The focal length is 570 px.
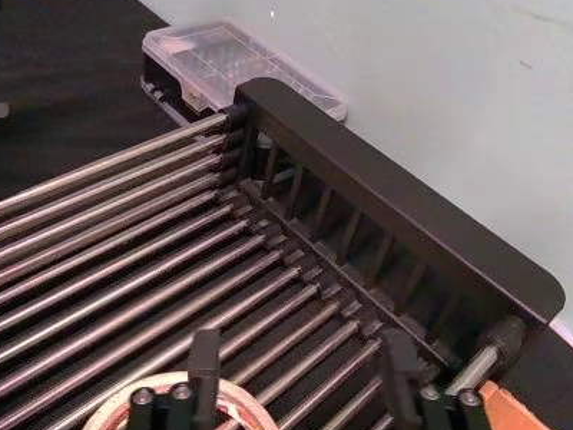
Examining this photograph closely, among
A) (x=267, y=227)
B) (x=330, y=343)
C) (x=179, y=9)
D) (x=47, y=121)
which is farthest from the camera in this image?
(x=179, y=9)

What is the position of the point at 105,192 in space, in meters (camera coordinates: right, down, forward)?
(-0.096, -0.012, 0.299)

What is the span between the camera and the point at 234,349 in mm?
299

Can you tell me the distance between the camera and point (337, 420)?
28.3 centimetres

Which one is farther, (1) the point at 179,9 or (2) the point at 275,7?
(1) the point at 179,9

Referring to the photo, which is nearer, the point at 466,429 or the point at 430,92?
the point at 466,429

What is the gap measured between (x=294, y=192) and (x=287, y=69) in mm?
145

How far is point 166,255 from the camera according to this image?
0.344 metres

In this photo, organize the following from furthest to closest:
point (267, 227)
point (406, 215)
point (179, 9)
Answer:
1. point (179, 9)
2. point (267, 227)
3. point (406, 215)

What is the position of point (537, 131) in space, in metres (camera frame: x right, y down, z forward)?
(0.143, -0.048, 0.319)

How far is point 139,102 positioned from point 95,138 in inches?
2.30

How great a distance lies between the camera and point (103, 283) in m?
0.319

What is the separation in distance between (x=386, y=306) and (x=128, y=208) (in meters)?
0.158

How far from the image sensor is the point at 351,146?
31.3 cm

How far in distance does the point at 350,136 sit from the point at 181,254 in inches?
4.75

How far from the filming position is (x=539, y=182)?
33.1 cm

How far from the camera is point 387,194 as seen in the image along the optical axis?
0.290 meters

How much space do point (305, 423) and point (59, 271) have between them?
0.155 metres

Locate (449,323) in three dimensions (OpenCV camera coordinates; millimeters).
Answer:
(83, 55, 293)

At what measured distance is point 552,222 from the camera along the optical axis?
0.336 m

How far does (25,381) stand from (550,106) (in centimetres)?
30.4

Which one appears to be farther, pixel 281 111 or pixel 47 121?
pixel 47 121

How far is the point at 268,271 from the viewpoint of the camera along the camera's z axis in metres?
0.346
